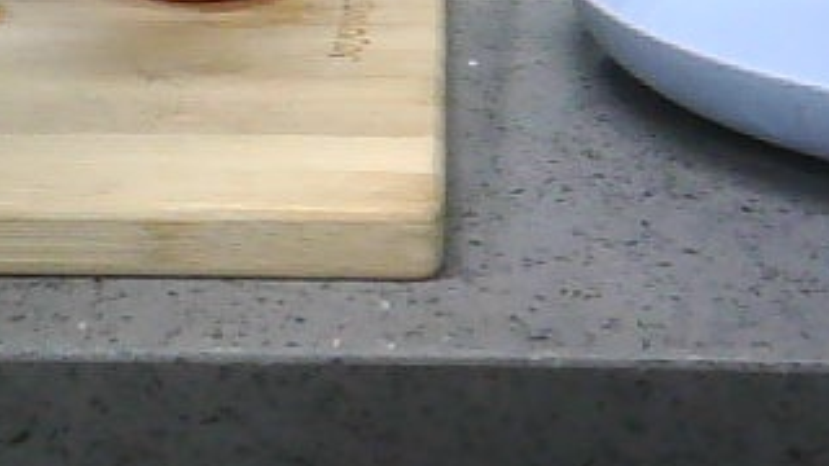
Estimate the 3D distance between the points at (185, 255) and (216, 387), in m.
0.031
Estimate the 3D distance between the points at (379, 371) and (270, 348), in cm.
2.1
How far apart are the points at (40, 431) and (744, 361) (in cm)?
13.8
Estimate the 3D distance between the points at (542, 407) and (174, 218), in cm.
8.4
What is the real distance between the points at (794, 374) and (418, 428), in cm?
7.3
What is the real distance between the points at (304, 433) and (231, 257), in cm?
4.0
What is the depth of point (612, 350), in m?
0.244
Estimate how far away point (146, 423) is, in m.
0.250
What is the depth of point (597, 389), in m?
0.245
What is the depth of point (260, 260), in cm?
26.4
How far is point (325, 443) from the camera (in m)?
0.252
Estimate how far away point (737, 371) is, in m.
0.243
